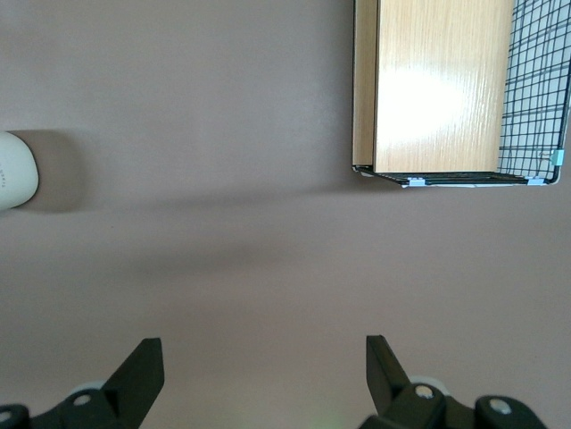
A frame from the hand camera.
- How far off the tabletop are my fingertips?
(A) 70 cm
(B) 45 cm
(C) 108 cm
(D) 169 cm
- B
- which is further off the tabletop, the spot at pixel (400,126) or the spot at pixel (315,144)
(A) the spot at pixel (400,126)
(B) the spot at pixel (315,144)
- A
